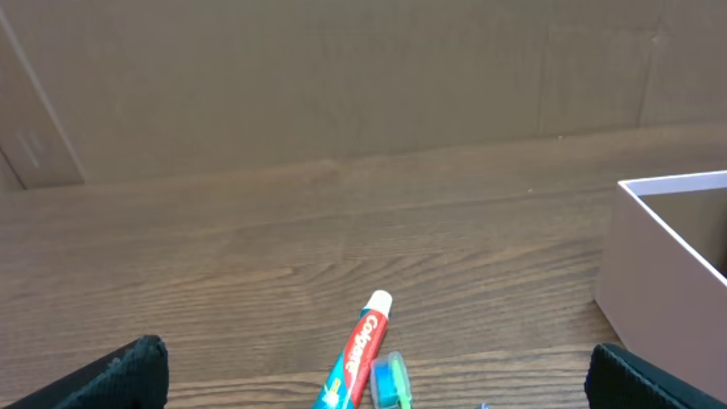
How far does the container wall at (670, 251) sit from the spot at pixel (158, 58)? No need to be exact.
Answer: 57 cm
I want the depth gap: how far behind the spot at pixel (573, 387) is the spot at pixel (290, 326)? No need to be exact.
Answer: 8 cm
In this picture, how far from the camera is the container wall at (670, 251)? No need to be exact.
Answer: 22 cm
